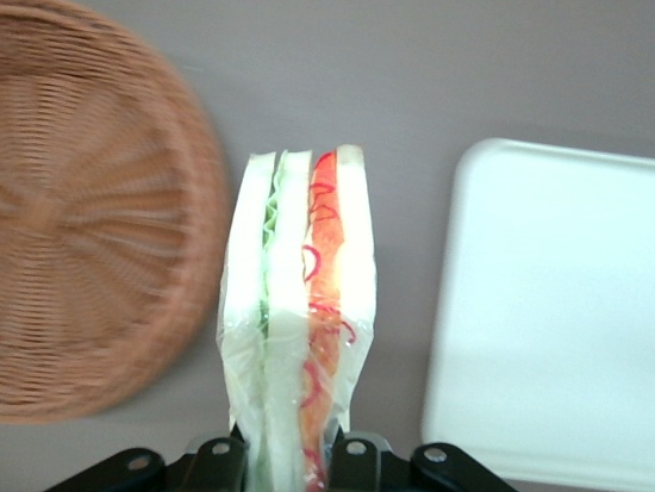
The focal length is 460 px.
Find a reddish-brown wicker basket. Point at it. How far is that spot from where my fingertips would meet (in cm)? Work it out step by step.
Where the fingertips would meet: at (292, 411), depth ~ 16.3 cm
Reddish-brown wicker basket: at (87, 192), depth ~ 35.0 cm
Ahead = object depth - fingertip depth = 35.0 - 16.3 = 18.7 cm
Right of the fingertips ~ -17.0 cm
Down from the fingertips ~ -10.7 cm
Total distance = sqrt(ahead**2 + right**2 + down**2) = sqrt(18.7**2 + (-17.0)**2 + (-10.7)**2) = 27.4 cm
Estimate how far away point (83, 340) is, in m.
0.353
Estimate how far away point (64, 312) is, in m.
0.355
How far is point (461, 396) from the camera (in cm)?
37.1
